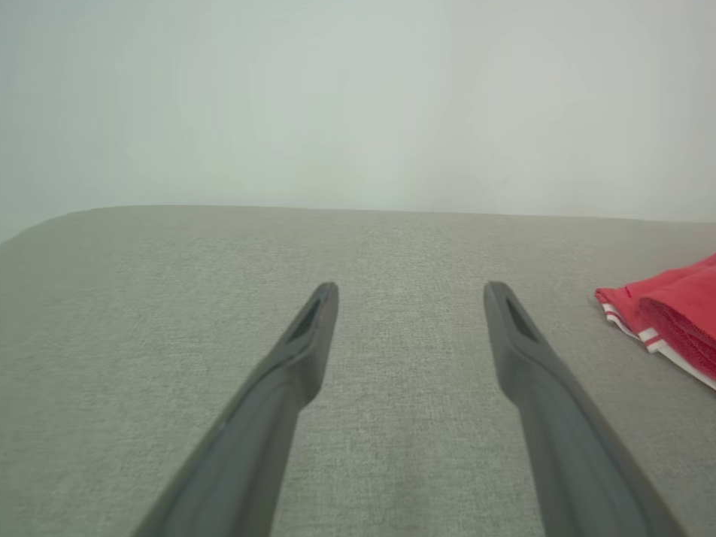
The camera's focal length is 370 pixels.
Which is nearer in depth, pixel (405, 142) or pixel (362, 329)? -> Pixel (362, 329).
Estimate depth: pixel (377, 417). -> About 19.5cm.
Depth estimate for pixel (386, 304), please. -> About 26.6cm.
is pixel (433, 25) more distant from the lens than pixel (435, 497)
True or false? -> True.
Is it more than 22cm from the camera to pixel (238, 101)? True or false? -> True.
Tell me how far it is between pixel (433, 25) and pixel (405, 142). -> About 15.3cm.
